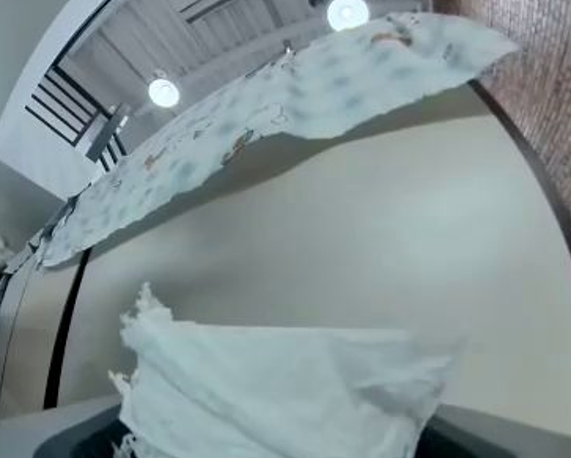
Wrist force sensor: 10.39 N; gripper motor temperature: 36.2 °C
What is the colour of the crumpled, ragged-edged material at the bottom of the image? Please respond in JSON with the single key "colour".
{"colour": "white"}
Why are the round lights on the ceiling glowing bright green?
They are not green; they glow white.
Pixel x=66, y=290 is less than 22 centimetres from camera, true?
no
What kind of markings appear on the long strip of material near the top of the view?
Bluish patches and small drawn figures
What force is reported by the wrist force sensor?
10.39 N
